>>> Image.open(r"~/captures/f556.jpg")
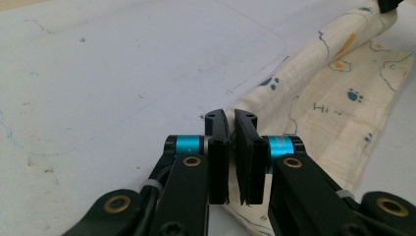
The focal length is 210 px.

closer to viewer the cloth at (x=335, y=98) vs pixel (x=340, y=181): pixel (x=340, y=181)
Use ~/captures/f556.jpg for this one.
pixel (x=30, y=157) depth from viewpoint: 143 millimetres
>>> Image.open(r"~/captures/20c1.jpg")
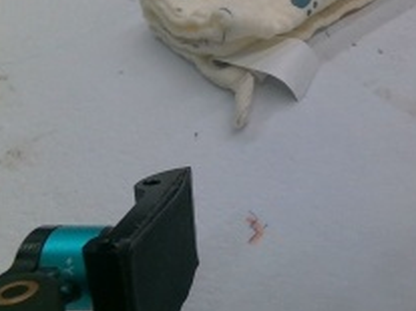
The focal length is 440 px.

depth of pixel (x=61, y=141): 198 millimetres
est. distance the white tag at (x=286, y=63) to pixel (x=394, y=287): 113 millimetres
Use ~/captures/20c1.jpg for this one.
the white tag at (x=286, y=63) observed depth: 201 millimetres
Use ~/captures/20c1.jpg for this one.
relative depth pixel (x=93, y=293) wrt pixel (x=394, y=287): -60 millimetres
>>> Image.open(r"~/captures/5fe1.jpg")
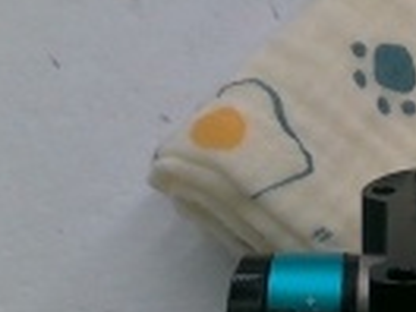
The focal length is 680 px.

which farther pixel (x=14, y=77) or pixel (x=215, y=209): pixel (x=14, y=77)
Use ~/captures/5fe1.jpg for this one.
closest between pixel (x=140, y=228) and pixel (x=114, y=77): pixel (x=140, y=228)
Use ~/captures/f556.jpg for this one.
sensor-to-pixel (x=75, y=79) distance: 191 millimetres
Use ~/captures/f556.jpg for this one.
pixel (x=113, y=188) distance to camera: 138 millimetres
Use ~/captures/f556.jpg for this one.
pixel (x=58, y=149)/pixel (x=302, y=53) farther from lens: pixel (x=302, y=53)
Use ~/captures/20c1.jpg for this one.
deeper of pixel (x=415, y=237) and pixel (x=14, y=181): pixel (x=14, y=181)
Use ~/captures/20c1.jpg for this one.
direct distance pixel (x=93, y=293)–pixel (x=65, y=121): 145 millimetres
